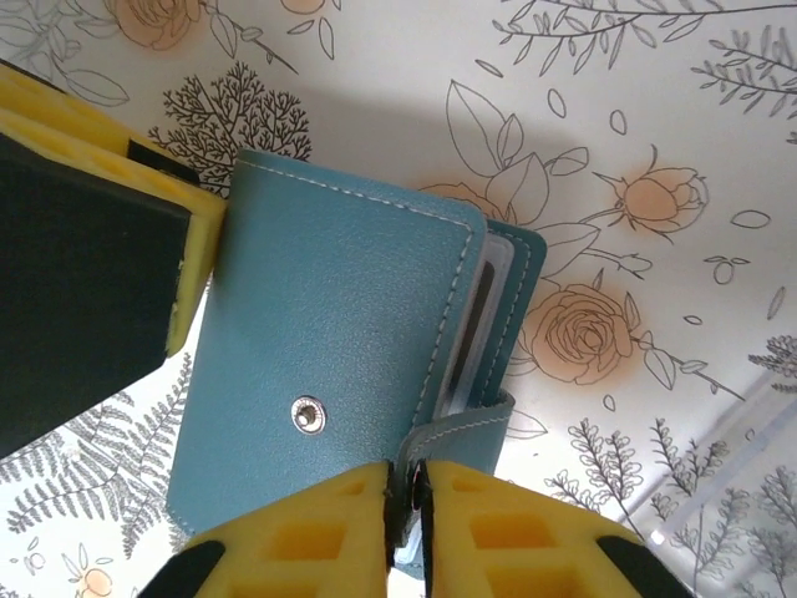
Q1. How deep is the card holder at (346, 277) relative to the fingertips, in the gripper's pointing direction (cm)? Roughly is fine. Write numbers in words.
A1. two centimetres

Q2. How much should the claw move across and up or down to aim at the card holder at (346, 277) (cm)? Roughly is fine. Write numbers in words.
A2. one centimetre to the left, three centimetres up

